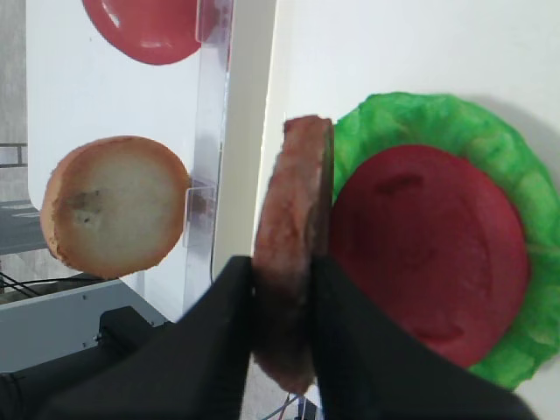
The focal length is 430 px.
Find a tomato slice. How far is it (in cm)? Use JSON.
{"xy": [426, 234], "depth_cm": 15.7}
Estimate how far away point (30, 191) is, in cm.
59.4
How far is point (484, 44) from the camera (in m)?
0.169
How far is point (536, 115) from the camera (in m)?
0.158
